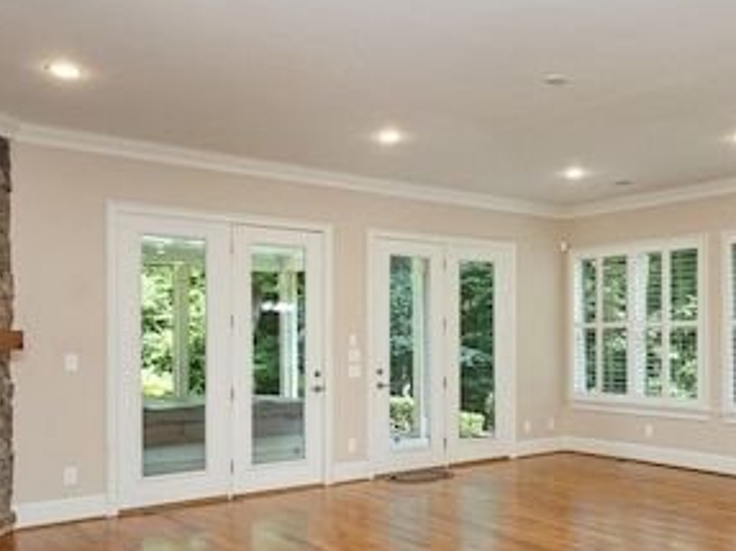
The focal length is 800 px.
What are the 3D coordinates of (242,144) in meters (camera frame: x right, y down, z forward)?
(-0.89, -0.94, 6.23)

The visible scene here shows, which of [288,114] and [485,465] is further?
[485,465]

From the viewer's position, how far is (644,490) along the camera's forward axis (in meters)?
6.35

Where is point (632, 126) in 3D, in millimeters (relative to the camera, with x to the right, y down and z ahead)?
(1810, -1003, 5393)

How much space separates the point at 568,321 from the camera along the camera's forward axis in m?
8.74

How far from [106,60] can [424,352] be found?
4204 millimetres

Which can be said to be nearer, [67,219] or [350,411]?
[67,219]

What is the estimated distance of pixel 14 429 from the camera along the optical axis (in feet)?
18.6

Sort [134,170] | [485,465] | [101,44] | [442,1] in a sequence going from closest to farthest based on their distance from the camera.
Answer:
[442,1], [101,44], [134,170], [485,465]

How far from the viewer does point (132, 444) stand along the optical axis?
20.1ft

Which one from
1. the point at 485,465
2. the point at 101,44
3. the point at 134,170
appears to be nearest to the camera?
the point at 101,44

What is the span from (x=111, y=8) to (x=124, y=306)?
2838mm

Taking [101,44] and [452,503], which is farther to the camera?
[452,503]

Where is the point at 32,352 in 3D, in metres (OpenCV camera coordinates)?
(-2.25, 0.55, 5.80)

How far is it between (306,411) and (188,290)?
1.42 metres

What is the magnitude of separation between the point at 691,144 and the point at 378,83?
2644 mm

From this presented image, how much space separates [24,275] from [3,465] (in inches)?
50.0

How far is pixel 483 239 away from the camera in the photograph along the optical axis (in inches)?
322

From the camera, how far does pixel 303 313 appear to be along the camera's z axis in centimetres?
697

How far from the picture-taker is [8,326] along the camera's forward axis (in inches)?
224

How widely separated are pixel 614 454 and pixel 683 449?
897 mm

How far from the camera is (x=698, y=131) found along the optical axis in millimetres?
5490

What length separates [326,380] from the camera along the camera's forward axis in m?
7.04
